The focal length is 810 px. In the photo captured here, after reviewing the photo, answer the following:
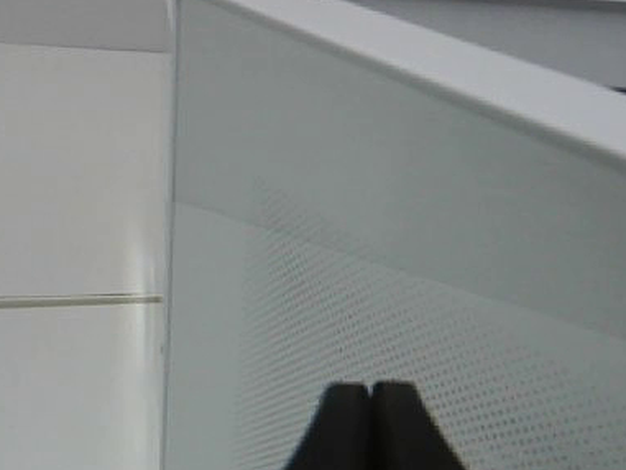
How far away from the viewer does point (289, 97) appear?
184 millimetres

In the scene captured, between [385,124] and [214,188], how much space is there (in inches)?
2.67

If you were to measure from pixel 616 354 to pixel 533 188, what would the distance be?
0.031 m

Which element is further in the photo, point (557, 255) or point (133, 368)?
point (133, 368)

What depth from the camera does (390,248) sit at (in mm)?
169

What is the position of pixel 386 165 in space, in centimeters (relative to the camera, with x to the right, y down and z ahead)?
(1.5, -1.4, 16.5)

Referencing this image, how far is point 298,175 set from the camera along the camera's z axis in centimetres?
18.8

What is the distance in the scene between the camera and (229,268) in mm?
218

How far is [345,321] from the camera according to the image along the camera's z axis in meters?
0.185

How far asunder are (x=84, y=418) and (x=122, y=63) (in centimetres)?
66.8

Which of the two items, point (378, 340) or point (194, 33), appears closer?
point (378, 340)

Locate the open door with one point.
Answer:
(506, 332)

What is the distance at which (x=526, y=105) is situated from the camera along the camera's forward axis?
0.464 feet

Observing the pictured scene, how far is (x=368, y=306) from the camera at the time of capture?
0.178m

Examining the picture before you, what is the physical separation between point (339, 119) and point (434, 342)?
0.168 feet

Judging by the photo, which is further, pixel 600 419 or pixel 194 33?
pixel 194 33

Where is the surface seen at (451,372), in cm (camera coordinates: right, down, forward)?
(2.8, 2.8, 16.2)

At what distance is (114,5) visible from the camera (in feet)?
3.112
